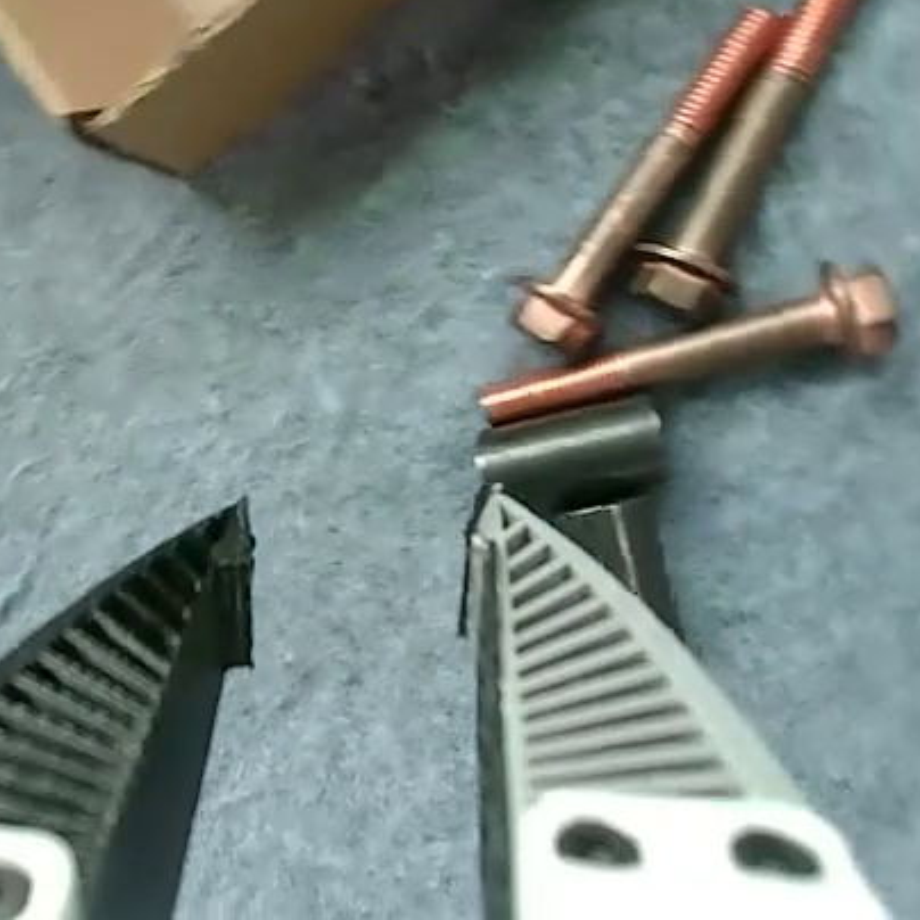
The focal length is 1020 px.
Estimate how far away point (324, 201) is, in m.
0.22
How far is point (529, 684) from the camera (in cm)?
9.5
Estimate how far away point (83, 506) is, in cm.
24.0
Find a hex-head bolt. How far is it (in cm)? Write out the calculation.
Pixel: (554, 315)
Edges: (544, 341), (744, 10)
Apparent size = √((744 − 544)² + (341 − 10)²) = 387 px
Physical size ≈ 7.2 cm
Depth = focal length × physical size ÷ apparent size = 1020 × 7.2 ÷ 387 = 19.0 cm
